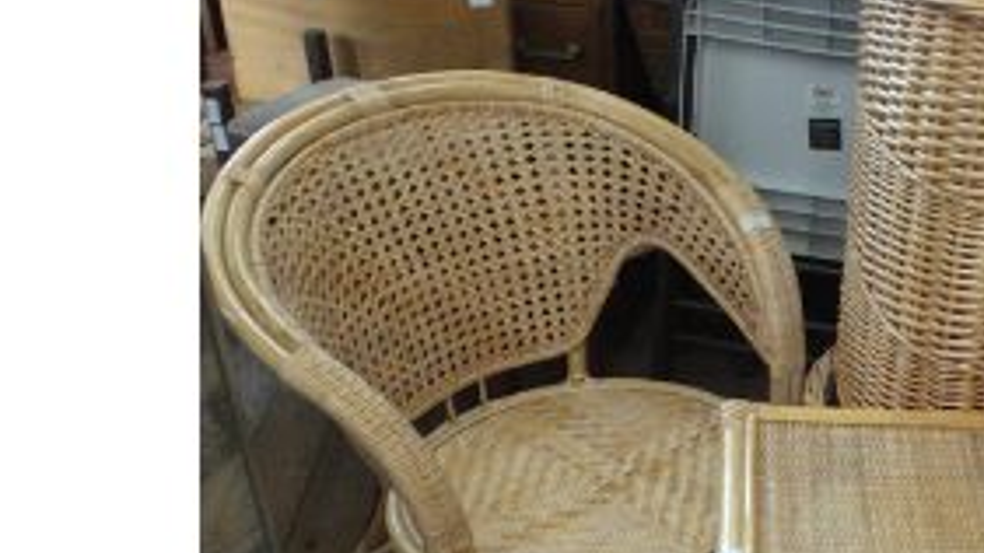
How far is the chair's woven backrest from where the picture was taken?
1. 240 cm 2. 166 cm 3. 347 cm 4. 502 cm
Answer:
2
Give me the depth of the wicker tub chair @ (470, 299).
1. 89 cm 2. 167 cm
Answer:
2
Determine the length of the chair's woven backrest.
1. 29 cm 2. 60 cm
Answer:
2
